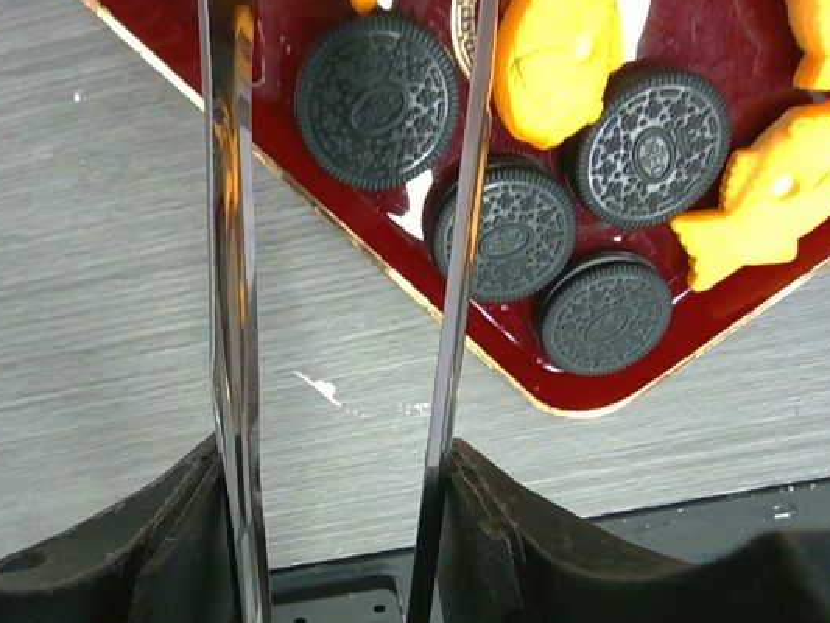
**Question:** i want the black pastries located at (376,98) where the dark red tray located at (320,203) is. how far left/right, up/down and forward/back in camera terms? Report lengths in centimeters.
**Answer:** Left by 1.6 centimetres; down by 2.6 centimetres; forward by 0.9 centimetres

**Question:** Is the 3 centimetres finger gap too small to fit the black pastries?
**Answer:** Yes

